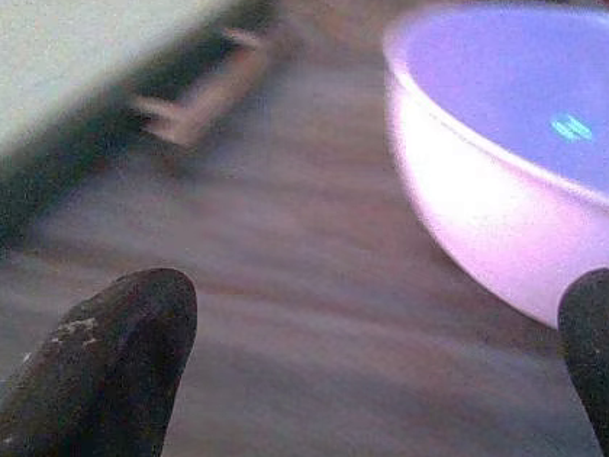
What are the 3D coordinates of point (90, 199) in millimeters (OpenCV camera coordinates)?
(-70, -9, 198)

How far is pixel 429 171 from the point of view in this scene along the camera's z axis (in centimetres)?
14.3

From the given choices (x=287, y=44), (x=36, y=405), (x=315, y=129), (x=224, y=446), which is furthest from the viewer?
(x=287, y=44)

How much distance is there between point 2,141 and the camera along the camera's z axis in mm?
182

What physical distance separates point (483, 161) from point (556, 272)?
29mm

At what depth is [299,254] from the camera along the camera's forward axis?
0.600 feet

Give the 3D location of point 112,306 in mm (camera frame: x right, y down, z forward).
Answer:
(-25, 10, 78)

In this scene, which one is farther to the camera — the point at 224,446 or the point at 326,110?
the point at 326,110

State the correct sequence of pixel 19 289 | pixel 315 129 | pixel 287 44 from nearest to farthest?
pixel 19 289 < pixel 315 129 < pixel 287 44

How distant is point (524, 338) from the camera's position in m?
0.16

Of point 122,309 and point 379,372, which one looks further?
point 379,372

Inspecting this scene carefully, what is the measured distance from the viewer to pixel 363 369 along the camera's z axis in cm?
14.8

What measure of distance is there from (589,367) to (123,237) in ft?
0.46

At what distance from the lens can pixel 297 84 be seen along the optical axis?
287 mm

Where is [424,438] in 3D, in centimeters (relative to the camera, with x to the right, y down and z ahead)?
(2.8, 4.9, 13.2)

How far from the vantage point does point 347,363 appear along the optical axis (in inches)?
5.85

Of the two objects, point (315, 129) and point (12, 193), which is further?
point (315, 129)

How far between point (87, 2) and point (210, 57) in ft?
0.22

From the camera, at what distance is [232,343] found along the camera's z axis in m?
0.15

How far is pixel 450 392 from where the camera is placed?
143 mm

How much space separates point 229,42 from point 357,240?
153 mm

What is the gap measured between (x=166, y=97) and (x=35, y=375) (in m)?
0.20

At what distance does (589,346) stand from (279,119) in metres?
0.19
